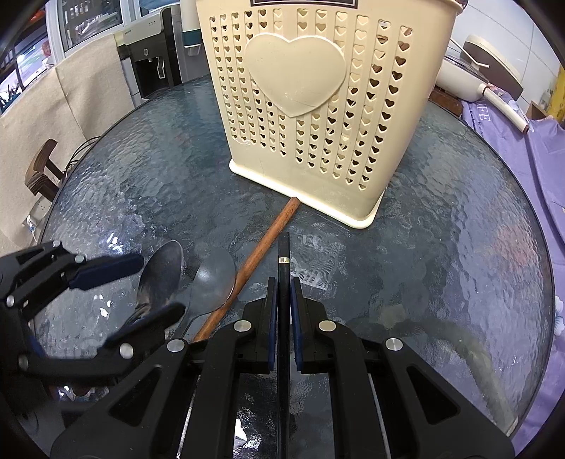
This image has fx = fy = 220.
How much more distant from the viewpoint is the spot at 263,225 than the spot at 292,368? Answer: 2.1in
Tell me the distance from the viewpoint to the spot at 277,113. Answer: 4.6in
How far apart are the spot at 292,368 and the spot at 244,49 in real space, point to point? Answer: 7.1in
